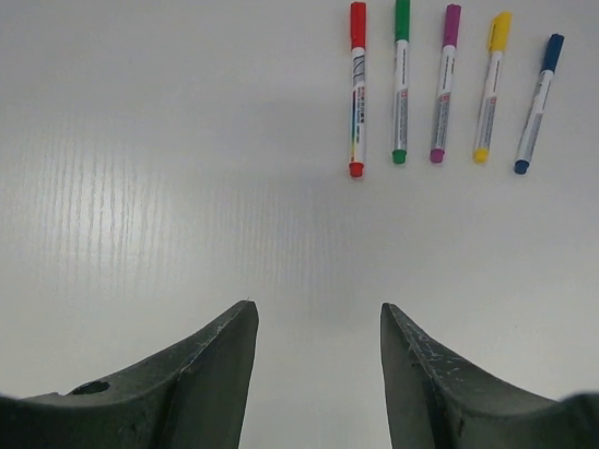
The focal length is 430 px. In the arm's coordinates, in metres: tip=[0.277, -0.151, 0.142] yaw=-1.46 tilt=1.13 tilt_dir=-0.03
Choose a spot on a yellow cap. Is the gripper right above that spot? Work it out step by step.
Yellow cap: pixel (503, 21)
Where the gripper would land: (284, 338)
Gap right in the image ≈ 0.173 m
Gap up in the image ≈ 0.263 m
Image right, in the arm's axes = (cos(yaw), sin(yaw)) = (cos(-1.46), sin(-1.46)) = (0.111, -0.994)
Image up, in the arm's axes = (-sin(yaw), cos(yaw)) = (0.994, 0.111)
Move = gap right · image right + gap up · image up = 0.173 · (0.111, -0.994) + 0.263 · (0.994, 0.111) = (0.281, -0.143) m
New position = tip + move = (0.277, -0.151) + (0.281, -0.143) = (0.558, -0.294) m
Distance to move = √(0.281² + (-0.143)²) = 0.315 m
Lined up (within 0.02 m)? 0.315 ≥ 0.02, so no
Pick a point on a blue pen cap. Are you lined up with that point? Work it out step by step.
Blue pen cap: pixel (553, 48)
Where the gripper would land: (284, 338)
Gap right in the image ≈ 0.221 m
Gap up in the image ≈ 0.247 m
Image right, in the arm's axes = (cos(yaw), sin(yaw)) = (cos(-1.46), sin(-1.46)) = (0.111, -0.994)
Image up, in the arm's axes = (-sin(yaw), cos(yaw)) = (0.994, 0.111)
Move = gap right · image right + gap up · image up = 0.221 · (0.111, -0.994) + 0.247 · (0.994, 0.111) = (0.270, -0.192) m
New position = tip + move = (0.277, -0.151) + (0.270, -0.192) = (0.547, -0.343) m
Distance to move = √(0.270² + (-0.192)²) = 0.331 m
Lined up (within 0.02 m)? 0.331 ≥ 0.02, so no
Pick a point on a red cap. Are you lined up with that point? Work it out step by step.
Red cap: pixel (356, 24)
Where the gripper would land: (284, 338)
Gap right in the image ≈ 0.045 m
Gap up in the image ≈ 0.229 m
Image right, in the arm's axes = (cos(yaw), sin(yaw)) = (cos(-1.46), sin(-1.46)) = (0.111, -0.994)
Image up, in the arm's axes = (-sin(yaw), cos(yaw)) = (0.994, 0.111)
Move = gap right · image right + gap up · image up = 0.045 · (0.111, -0.994) + 0.229 · (0.994, 0.111) = (0.233, -0.019) m
New position = tip + move = (0.277, -0.151) + (0.233, -0.019) = (0.510, -0.170) m
Distance to move = √(0.233² + (-0.019)²) = 0.234 m
Lined up (within 0.02 m)? 0.234 ≥ 0.02, so no
